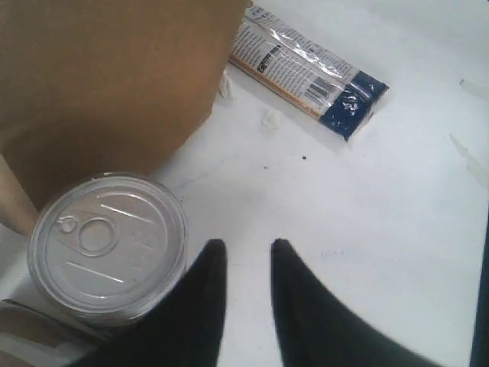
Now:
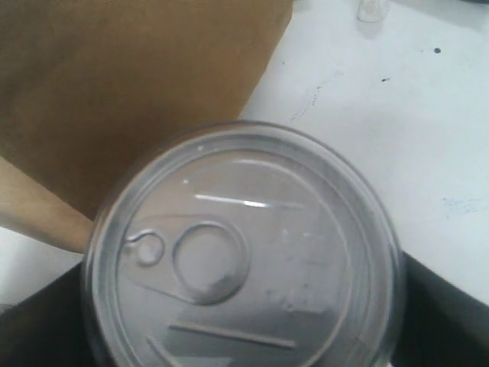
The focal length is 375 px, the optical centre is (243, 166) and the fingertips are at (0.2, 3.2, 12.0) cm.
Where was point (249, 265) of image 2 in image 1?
[116, 243]
